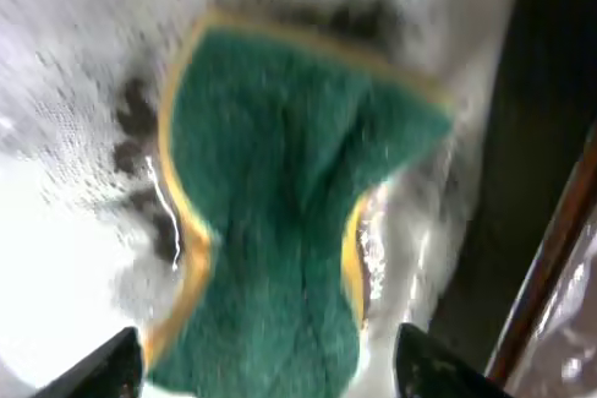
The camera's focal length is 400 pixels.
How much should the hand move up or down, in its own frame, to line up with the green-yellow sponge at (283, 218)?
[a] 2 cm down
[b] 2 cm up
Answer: b
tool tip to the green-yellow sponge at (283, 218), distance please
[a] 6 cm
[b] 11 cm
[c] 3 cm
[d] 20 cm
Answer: c
